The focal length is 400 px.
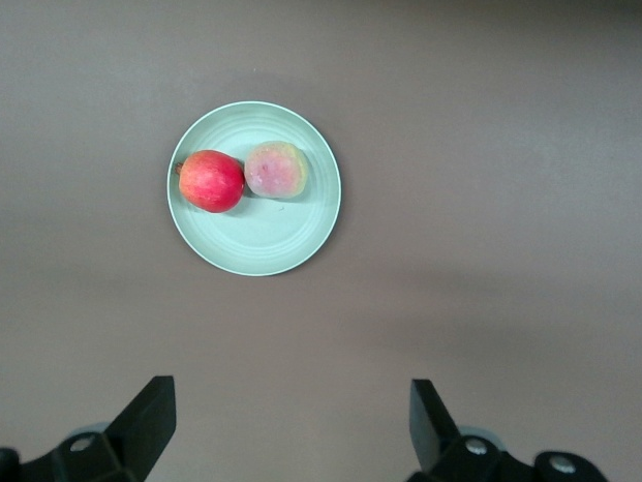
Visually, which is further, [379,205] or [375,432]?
[375,432]

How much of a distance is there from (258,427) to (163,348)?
7.40 inches

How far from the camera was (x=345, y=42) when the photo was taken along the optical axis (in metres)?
0.515

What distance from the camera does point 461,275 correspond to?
566 millimetres

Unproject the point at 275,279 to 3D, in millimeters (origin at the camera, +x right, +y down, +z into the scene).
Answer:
(-64, 55, 568)

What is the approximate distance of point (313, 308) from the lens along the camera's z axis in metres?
0.575

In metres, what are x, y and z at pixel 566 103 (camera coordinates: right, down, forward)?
(0.326, -0.182, 0.526)

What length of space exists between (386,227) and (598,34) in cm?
36.8

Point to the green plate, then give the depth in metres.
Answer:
(258, 240), 0.552 metres

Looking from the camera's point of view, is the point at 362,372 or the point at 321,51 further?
the point at 362,372

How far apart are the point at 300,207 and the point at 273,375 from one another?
254mm

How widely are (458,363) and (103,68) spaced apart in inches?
25.17

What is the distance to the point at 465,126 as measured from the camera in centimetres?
53.1

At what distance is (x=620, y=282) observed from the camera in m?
0.566

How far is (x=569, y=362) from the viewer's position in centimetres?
58.7

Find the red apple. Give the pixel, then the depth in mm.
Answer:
(211, 180), 478 mm

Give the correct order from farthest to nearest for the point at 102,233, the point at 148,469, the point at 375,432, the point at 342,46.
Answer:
1. the point at 375,432
2. the point at 102,233
3. the point at 342,46
4. the point at 148,469

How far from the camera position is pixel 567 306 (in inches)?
22.55

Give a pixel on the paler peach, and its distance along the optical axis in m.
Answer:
(276, 171), 0.478 m

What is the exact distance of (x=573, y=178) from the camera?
0.542m
